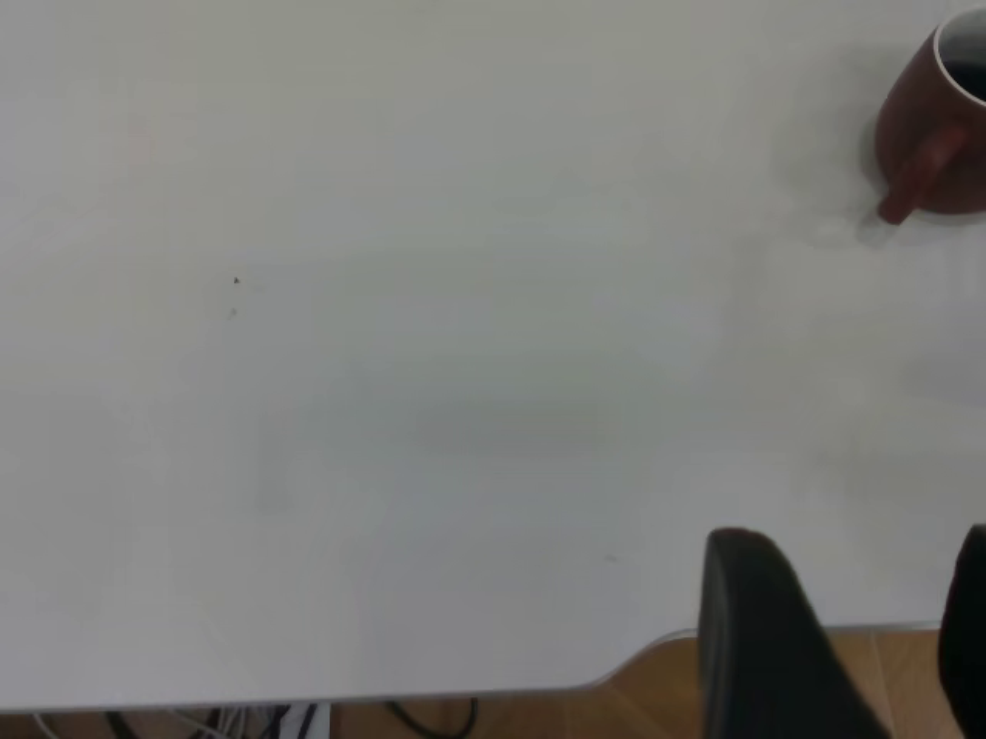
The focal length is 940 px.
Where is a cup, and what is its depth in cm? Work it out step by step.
Location: (932, 114)
Endpoints: (930, 36), (930, 210)
Apparent size = 210 - 36 = 174 px
Real size: about 10.2 cm
Distance from the camera = focal length * real size / apparent size = 940 * 10.2 / 174 = 55.1 cm
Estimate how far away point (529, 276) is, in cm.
55.2
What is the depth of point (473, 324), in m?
0.54
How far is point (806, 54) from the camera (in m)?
0.62
